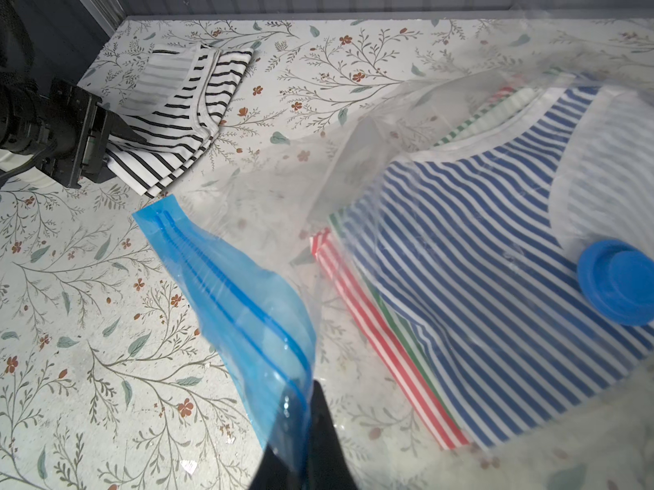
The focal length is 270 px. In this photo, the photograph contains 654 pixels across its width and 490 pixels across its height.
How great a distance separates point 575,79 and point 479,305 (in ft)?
0.716

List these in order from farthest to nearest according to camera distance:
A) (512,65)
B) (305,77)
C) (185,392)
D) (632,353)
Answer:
(305,77) > (512,65) > (185,392) > (632,353)

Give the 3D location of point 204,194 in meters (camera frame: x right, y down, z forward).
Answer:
(-0.161, -0.061, 0.347)

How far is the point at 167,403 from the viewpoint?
0.868 ft

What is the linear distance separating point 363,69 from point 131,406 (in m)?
0.467

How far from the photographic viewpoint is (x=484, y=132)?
0.262 metres

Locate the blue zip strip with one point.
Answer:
[232, 288]

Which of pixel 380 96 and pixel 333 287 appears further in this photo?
pixel 380 96

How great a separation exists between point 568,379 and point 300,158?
30.5cm

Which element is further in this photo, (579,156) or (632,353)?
(579,156)

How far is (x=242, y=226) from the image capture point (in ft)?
1.055

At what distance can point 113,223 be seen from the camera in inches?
13.94

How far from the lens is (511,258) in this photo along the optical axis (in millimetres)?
222

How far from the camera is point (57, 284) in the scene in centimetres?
33.4

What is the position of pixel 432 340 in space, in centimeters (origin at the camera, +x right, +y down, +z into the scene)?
(7.9, 6.8, 21.7)

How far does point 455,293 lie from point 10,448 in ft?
1.547

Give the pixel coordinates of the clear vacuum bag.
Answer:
[393, 149]

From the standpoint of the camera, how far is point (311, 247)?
11.69 inches

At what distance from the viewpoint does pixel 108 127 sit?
0.942 feet
